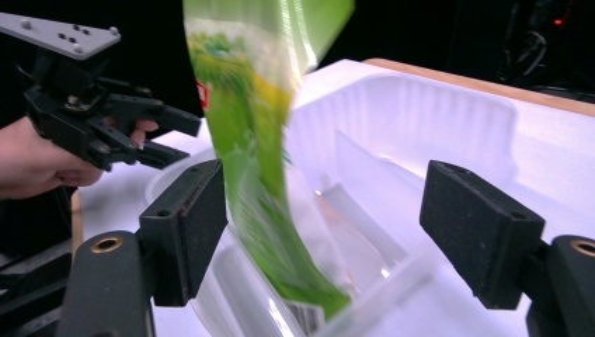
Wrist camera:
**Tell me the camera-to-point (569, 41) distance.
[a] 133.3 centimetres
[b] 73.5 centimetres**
a

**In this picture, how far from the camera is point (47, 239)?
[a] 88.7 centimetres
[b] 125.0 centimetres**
b

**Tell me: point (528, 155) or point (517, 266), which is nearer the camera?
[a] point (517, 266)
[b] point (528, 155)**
a

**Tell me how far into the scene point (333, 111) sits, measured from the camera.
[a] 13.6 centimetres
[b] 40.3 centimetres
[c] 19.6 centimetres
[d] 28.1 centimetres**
d

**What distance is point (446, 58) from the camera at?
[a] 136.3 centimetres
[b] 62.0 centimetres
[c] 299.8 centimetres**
a

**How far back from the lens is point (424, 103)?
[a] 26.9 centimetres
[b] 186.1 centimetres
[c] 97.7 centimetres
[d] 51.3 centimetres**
a

